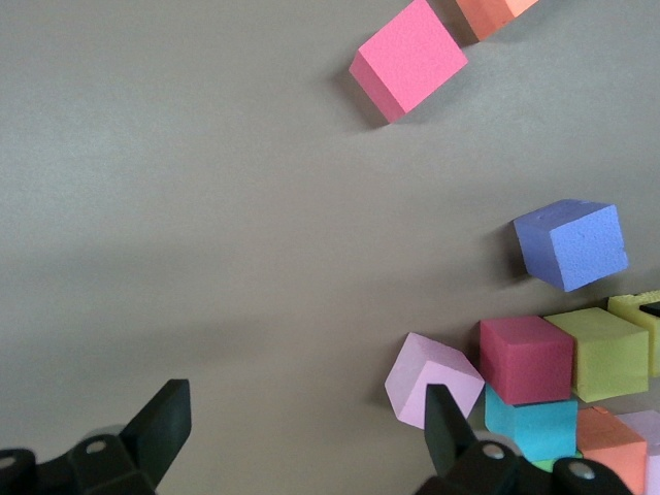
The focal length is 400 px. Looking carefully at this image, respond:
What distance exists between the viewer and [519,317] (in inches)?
16.07

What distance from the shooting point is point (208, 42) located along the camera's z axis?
1.103 ft

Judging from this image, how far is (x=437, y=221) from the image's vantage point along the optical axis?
0.382m

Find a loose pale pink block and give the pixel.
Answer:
[433,377]

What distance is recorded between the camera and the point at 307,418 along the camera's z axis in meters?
0.413

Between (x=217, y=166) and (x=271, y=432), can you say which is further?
(x=271, y=432)

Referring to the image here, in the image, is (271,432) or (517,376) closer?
(517,376)

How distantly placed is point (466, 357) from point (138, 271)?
33.5 cm

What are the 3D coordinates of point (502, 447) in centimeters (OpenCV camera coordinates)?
(4.5, 5.1, 10.5)

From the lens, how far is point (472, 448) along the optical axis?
0.354 ft

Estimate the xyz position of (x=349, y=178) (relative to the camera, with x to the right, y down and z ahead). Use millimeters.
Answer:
(15, -67, 368)

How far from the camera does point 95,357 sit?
0.384 m

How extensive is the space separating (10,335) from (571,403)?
52.7 cm

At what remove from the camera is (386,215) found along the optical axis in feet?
1.237

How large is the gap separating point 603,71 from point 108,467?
1.512 feet

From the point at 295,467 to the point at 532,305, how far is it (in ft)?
0.989

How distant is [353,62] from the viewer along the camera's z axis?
325mm
